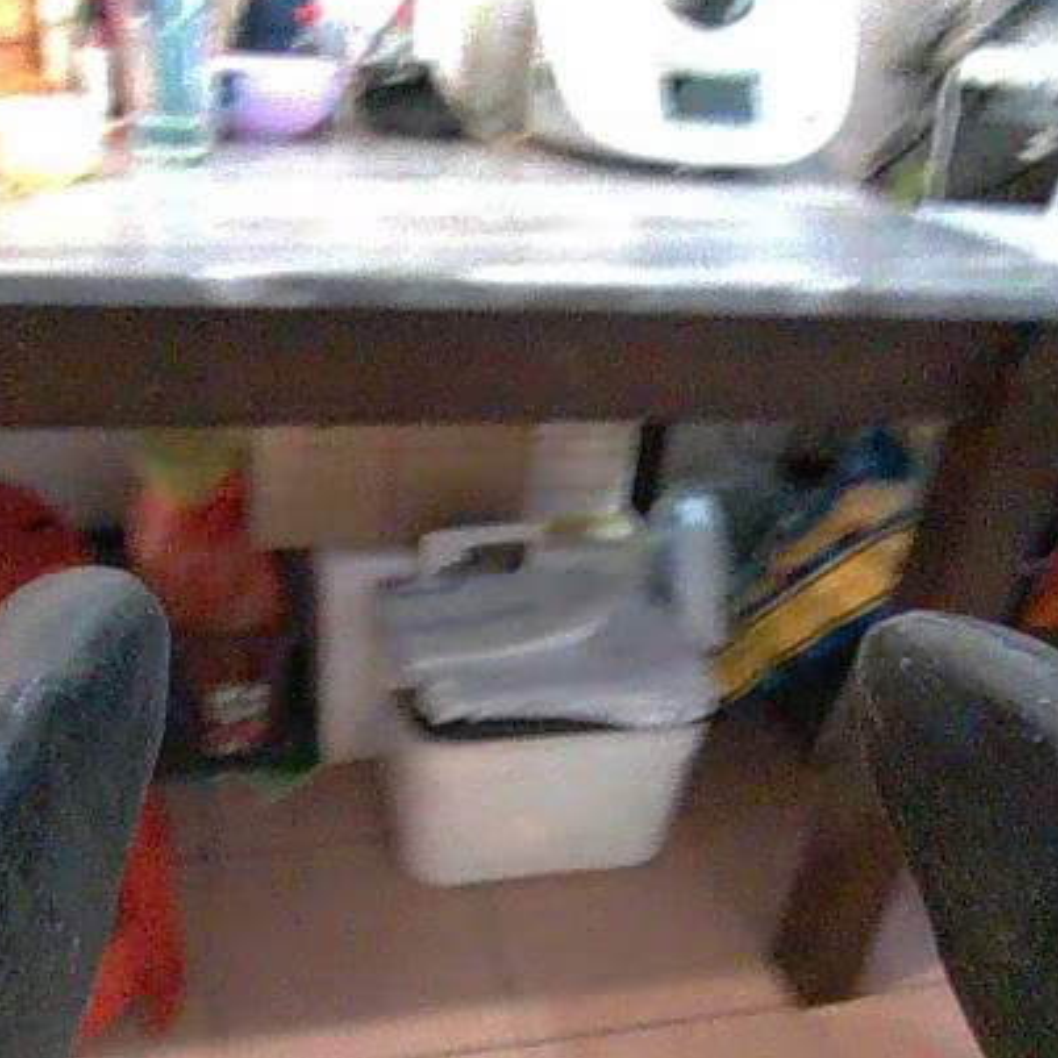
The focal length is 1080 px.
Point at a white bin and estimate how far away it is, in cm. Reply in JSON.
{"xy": [501, 809], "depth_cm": 103.6}
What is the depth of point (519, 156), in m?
0.94
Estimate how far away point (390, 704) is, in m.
1.00
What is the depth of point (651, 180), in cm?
86.7
